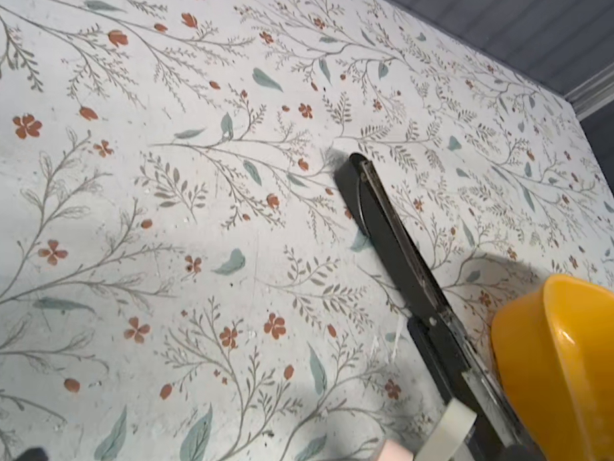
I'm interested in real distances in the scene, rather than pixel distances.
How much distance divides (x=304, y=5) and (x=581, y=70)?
23.72 inches

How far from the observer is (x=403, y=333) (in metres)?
0.375

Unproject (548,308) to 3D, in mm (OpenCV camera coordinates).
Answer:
(194, 58, 384)

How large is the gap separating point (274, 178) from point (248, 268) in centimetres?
8.2

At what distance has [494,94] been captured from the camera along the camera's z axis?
672 mm

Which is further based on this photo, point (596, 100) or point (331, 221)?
point (596, 100)

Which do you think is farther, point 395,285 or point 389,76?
point 389,76

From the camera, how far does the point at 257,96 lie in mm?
392

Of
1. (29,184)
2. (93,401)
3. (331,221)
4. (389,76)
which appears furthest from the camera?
(389,76)

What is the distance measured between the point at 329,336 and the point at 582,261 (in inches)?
17.03

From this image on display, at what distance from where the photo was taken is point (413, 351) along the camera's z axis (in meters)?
0.373

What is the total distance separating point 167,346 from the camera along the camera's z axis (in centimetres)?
26.1

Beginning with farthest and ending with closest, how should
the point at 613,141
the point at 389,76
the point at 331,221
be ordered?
1. the point at 613,141
2. the point at 389,76
3. the point at 331,221

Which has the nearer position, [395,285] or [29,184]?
[29,184]

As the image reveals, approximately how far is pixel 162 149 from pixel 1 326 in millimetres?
147

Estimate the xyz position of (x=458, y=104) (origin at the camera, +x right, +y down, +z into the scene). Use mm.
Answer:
(194, -153, 597)

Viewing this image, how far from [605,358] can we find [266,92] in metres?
0.415

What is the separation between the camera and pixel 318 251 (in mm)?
358

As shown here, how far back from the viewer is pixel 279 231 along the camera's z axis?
34.4 centimetres

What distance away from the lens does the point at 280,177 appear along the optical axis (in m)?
0.368

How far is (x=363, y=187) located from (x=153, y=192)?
17.3cm

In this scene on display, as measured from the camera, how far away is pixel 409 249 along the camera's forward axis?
14.99 inches

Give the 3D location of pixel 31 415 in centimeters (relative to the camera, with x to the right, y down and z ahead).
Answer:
(-13.4, 8.3, 21.0)
